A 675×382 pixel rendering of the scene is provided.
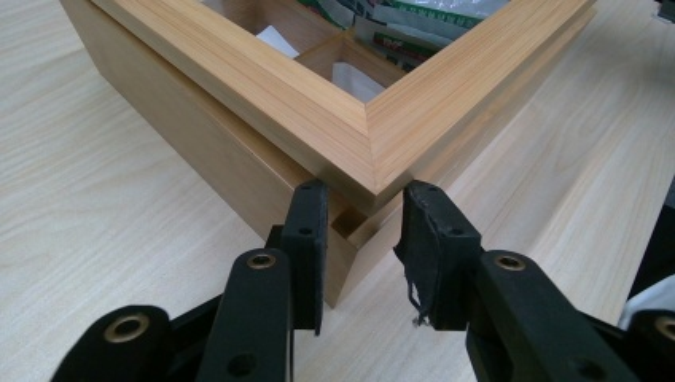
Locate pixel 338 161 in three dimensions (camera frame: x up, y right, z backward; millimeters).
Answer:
(8, 0, -89)

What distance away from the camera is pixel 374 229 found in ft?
0.319

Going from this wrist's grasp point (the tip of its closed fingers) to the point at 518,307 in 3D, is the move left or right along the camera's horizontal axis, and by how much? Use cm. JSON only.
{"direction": "right", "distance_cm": 2.1}

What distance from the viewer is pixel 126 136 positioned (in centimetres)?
21.3

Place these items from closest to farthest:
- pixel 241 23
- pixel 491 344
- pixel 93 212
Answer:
pixel 491 344 < pixel 93 212 < pixel 241 23

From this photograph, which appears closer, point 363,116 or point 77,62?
point 363,116

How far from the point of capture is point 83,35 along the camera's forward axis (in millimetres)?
210

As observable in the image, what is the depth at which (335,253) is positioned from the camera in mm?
111

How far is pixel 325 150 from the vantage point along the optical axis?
90mm

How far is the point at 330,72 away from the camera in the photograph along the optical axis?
17.8 cm

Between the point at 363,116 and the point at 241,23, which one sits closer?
the point at 363,116

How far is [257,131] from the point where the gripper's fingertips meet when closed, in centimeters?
4.6

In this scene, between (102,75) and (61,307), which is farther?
(102,75)

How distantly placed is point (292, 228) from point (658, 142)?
320 millimetres

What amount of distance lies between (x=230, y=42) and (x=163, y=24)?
28mm

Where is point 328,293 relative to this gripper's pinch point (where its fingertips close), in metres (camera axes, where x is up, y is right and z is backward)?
(-0.040, -0.014, -0.046)

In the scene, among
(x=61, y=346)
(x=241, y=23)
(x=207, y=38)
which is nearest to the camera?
(x=207, y=38)

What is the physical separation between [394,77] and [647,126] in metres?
0.245

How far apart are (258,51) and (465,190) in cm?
15.6

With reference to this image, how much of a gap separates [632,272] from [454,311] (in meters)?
0.188

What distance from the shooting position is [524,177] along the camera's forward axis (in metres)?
0.229

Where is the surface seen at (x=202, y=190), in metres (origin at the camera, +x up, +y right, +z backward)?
(0.001, -0.077, -0.198)

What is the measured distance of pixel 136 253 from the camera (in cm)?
17.4

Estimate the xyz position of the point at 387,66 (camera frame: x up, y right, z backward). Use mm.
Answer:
(58, 23, -161)

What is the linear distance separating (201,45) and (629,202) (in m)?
0.270

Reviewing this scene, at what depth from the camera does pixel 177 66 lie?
0.420 feet

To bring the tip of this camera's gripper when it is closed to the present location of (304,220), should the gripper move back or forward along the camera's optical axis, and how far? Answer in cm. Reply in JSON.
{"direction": "back", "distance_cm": 3.5}
